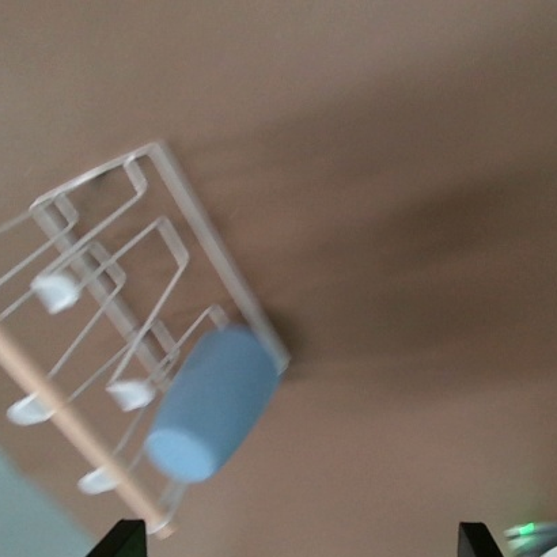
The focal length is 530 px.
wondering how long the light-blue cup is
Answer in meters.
Maybe 0.128 m.
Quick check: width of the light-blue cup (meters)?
0.068 m, roughly.
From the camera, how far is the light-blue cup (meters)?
It's roughly 0.397 m from the lens.
